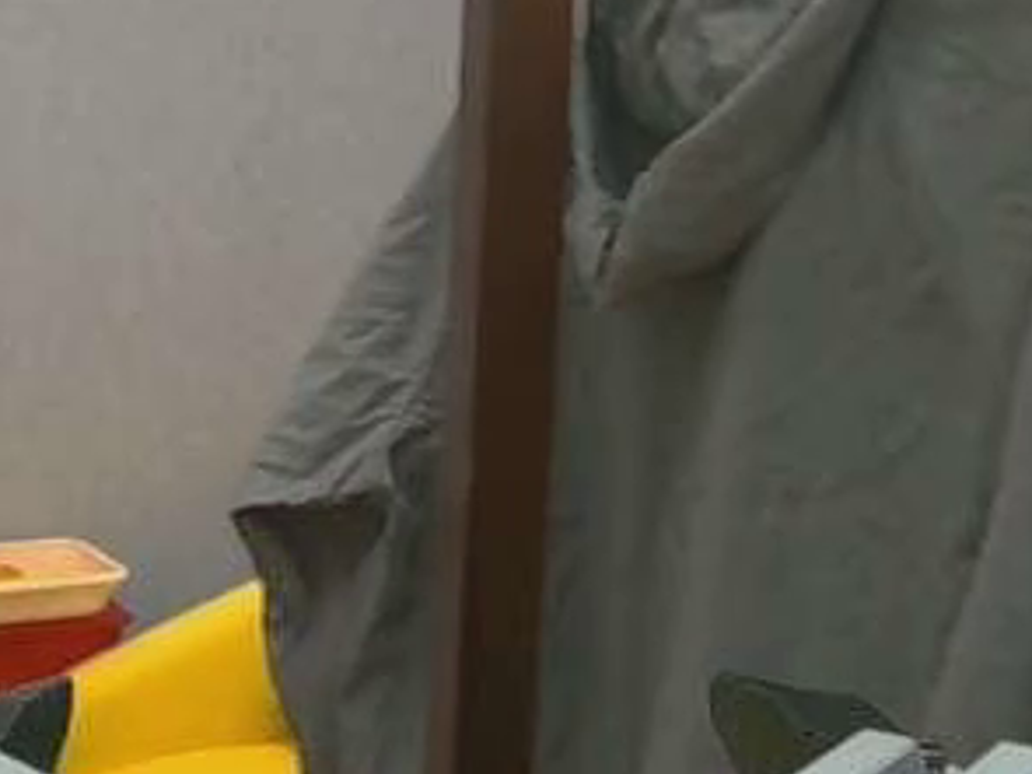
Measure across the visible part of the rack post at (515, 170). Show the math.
Real span: about 4.3 cm
Edge pixels: (459, 168), (563, 173)
Span in the image = sqrt((563 - 459)^2 + (173 - 168)^2) = 104 px
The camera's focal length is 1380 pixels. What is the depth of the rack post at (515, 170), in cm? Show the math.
Distance from the camera = focal length * real span / span in the image = 1380 * 4.3 / 104 = 57.1 cm
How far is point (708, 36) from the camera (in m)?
0.51
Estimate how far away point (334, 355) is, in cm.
74.9
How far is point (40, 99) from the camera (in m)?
2.04
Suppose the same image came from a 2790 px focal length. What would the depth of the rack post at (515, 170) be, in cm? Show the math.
Distance from the camera = focal length * real span / span in the image = 2790 * 4.3 / 104 = 115.4 cm
